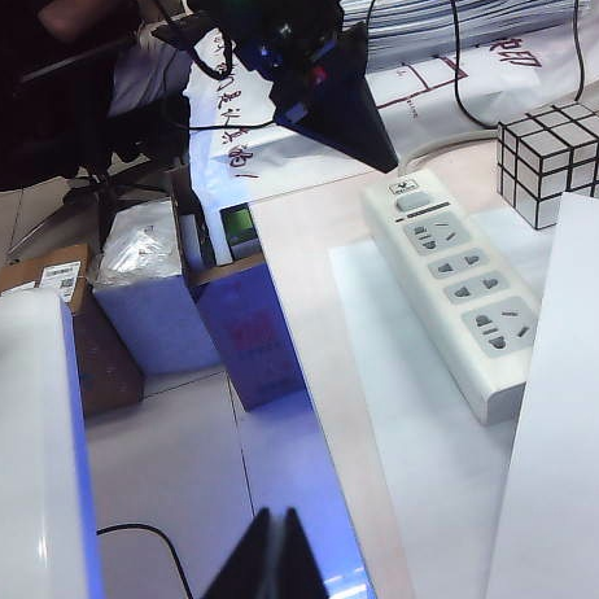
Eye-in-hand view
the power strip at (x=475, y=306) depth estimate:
31.6 cm
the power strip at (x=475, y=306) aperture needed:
5.8 cm
